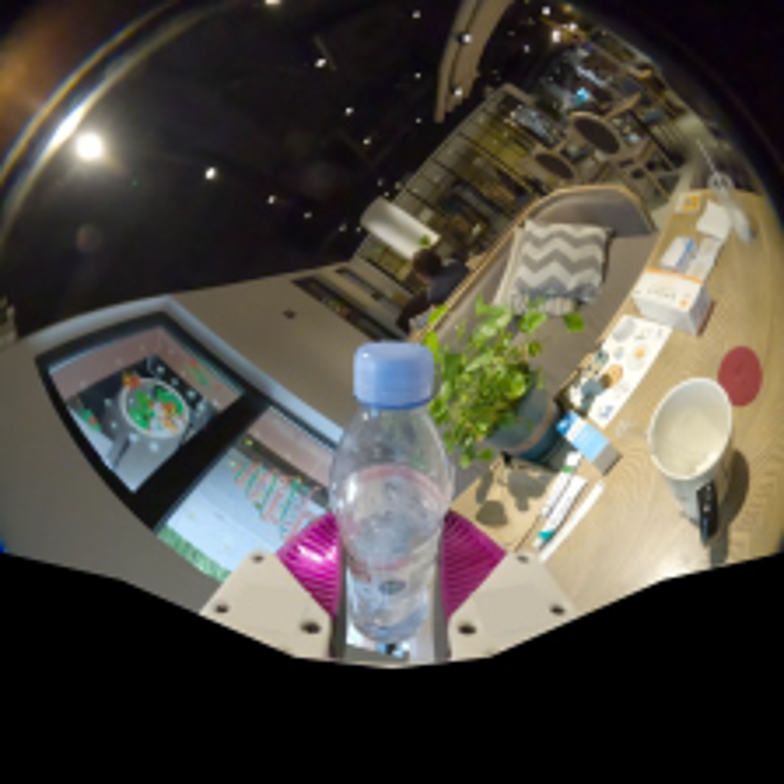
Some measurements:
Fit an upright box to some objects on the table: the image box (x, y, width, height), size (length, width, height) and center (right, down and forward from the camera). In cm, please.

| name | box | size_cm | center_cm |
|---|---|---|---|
| blue and white box | [556, 413, 64, 59] | [10.5, 3.9, 4.1] | [28.1, 7.3, 37.0] |

